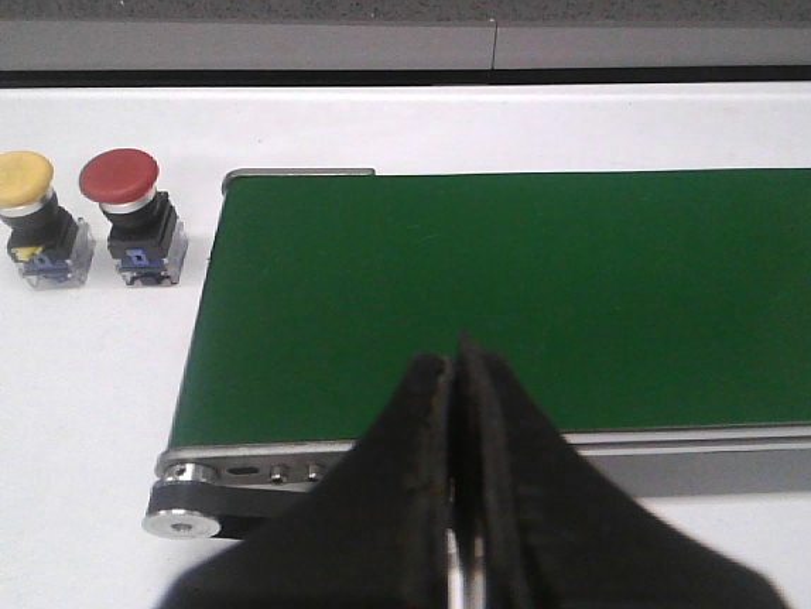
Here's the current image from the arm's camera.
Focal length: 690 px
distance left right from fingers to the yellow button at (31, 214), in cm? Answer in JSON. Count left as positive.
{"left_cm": 21.0}
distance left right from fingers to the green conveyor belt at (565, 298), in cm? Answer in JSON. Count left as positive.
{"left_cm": -5.5}
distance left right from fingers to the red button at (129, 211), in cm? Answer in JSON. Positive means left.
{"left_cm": 16.2}
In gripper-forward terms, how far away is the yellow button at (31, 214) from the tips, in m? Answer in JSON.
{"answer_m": 0.245}
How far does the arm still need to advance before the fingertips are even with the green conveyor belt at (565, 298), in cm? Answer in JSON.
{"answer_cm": 19.5}
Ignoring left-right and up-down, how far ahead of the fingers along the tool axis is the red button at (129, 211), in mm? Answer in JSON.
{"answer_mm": 245}
